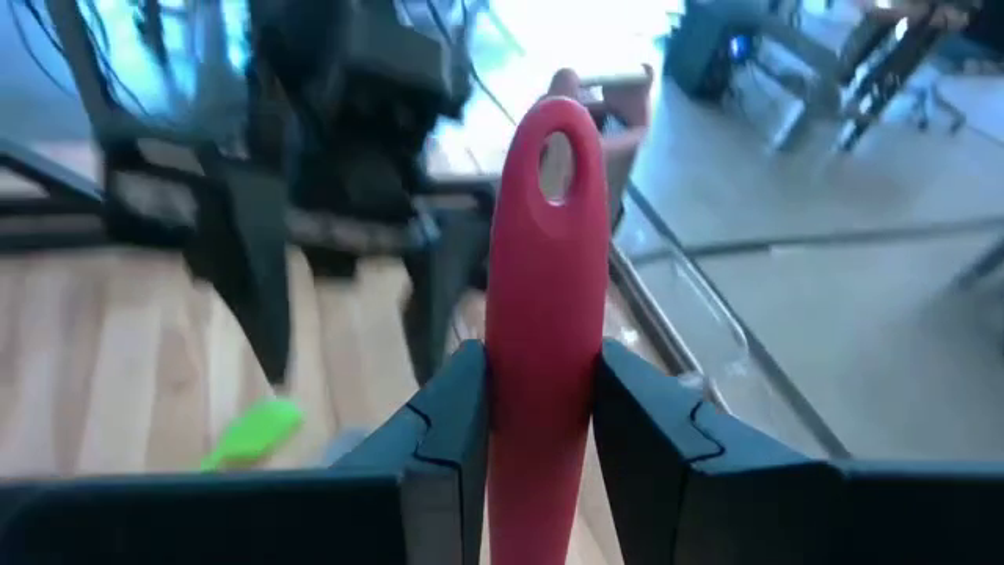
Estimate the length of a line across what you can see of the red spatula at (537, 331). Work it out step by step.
Physical size ≈ 2.1 cm
Edges: (486, 328), (600, 335)
Apparent size = √((600 − 486)² + (335 − 328)²) = 114 px
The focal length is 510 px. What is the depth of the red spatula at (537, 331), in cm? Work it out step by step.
Distance = focal length × physical size / apparent size = 510 × 2.1 / 114 = 9.4 cm
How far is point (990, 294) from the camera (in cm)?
240.1
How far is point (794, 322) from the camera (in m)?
2.03
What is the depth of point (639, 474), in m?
0.08
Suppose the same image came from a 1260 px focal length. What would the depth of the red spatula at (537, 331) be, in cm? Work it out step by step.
Distance = focal length × physical size / apparent size = 1260 × 2.1 / 114 = 23.2 cm
